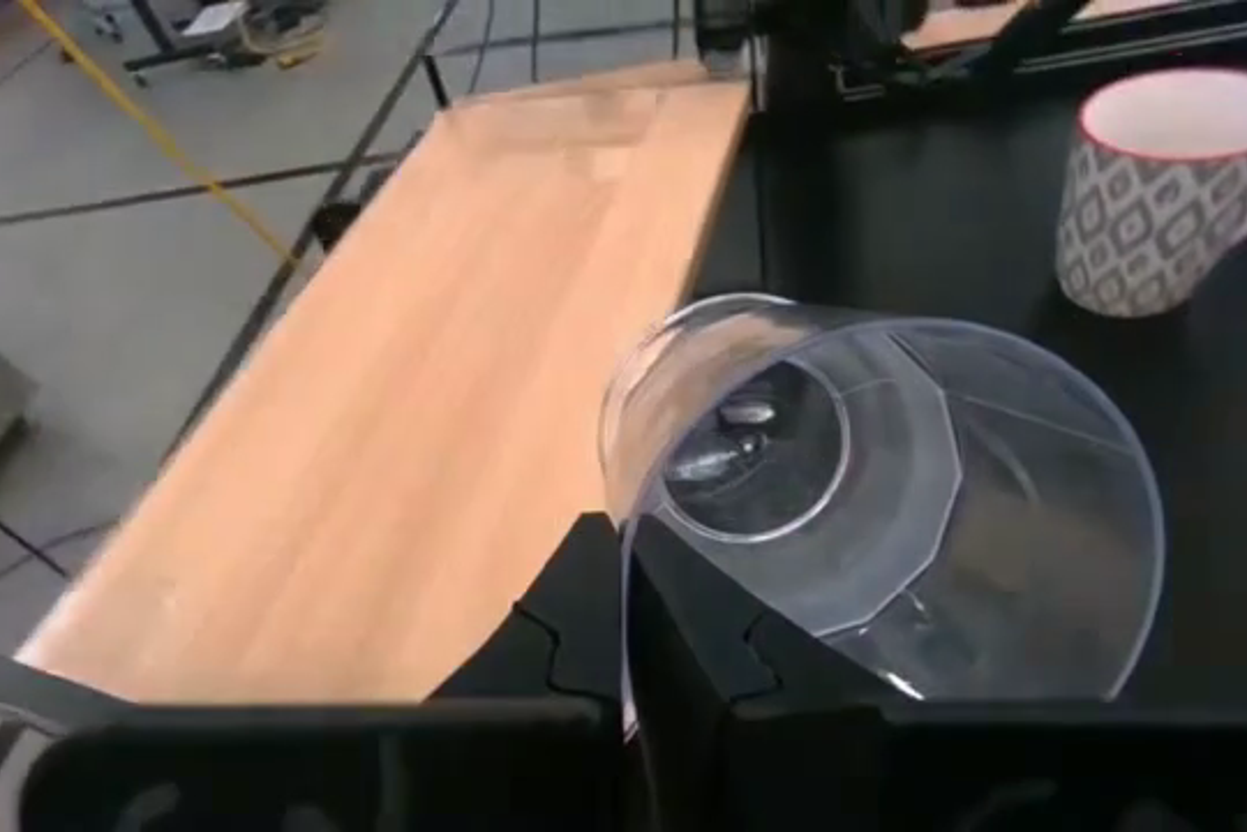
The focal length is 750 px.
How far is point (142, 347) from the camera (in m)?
2.263
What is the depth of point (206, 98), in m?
3.607
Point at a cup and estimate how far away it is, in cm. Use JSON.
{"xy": [1178, 146], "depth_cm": 34.9}
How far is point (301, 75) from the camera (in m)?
3.469
